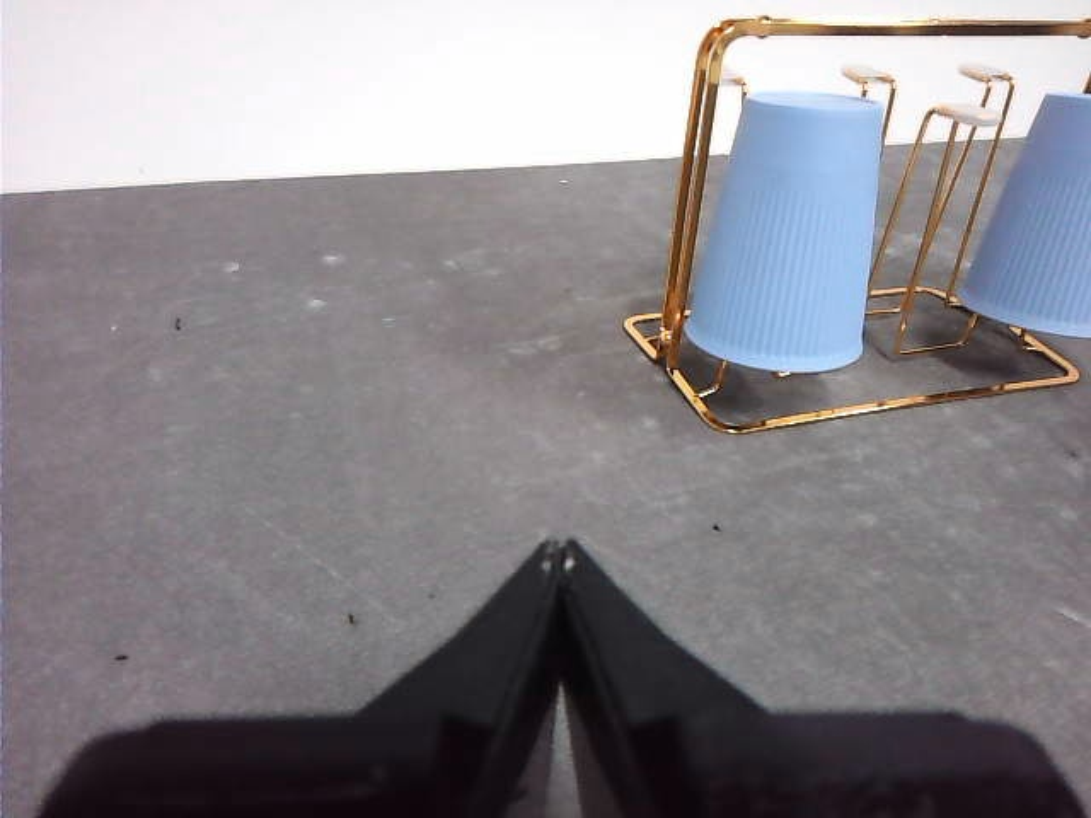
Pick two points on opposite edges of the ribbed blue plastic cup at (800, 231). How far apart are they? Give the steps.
Actual size ≈ 6.6 cm
Edges: (712, 223), (872, 239)
Apparent size = √((872 - 712)² + (239 - 223)²) = 161 px
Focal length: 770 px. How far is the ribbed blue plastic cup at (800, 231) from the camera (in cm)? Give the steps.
Distance = focal length · actual size / apparent size = 770 · 6.6 / 161 = 31.6 cm
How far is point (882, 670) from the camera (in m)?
0.26
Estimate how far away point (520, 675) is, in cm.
9.0
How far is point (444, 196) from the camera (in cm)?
65.1
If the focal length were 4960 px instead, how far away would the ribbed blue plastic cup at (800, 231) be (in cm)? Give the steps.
Distance = focal length · actual size / apparent size = 4960 · 6.6 / 161 = 203.3 cm
